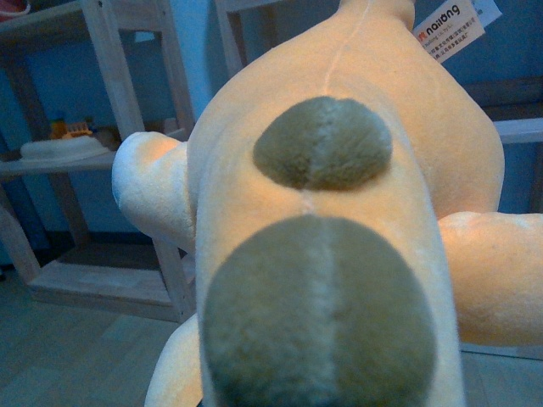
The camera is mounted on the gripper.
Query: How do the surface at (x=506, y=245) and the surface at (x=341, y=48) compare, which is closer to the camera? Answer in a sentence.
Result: The surface at (x=506, y=245) is nearer the lens.
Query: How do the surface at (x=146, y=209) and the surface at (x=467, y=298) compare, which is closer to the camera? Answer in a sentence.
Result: The surface at (x=467, y=298) is nearer the lens.
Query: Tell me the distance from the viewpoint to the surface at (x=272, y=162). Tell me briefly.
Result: 2.6 in, roughly.
